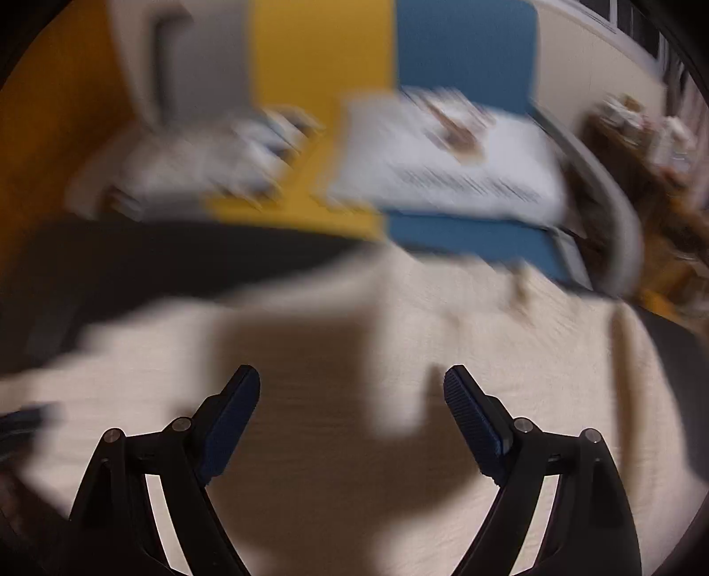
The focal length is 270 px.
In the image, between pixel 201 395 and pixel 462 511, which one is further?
pixel 201 395

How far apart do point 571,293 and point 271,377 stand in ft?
0.78

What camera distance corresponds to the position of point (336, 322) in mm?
169

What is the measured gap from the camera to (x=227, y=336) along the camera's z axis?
0.17 metres

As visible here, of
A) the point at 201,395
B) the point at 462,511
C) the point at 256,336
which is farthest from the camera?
the point at 256,336

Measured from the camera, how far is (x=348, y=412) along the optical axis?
0.445ft

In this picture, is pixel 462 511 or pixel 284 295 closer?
pixel 462 511

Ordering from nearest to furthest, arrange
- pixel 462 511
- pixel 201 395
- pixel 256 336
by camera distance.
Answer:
pixel 462 511 < pixel 201 395 < pixel 256 336

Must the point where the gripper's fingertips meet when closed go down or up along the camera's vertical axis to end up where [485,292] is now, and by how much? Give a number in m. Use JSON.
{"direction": "up", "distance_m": 0.040}

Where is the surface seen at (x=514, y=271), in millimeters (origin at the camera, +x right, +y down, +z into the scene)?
(131, -21, 189)

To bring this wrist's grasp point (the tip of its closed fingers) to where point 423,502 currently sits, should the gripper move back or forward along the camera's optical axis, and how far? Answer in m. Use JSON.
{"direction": "back", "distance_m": 0.024}

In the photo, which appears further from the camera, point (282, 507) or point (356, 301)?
point (356, 301)

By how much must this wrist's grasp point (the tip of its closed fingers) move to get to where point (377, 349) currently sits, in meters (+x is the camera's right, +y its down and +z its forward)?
(0.015, -0.006, 0.027)

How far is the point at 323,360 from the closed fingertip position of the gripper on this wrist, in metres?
0.03

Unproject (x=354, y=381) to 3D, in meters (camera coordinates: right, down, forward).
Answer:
(0.003, 0.046, 0.146)

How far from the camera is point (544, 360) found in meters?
0.14

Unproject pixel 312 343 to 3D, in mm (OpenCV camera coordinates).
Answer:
(-22, 27, 162)

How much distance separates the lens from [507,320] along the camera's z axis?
0.531 ft

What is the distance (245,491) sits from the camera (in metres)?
0.11

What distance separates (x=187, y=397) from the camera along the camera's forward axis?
0.13 metres

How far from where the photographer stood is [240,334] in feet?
0.55

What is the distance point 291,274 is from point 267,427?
0.11 m

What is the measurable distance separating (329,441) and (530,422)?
97 mm

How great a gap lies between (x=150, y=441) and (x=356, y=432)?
0.323 ft

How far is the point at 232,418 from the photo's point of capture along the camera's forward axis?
85 mm

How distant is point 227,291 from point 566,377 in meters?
0.25

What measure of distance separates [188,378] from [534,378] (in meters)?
0.21
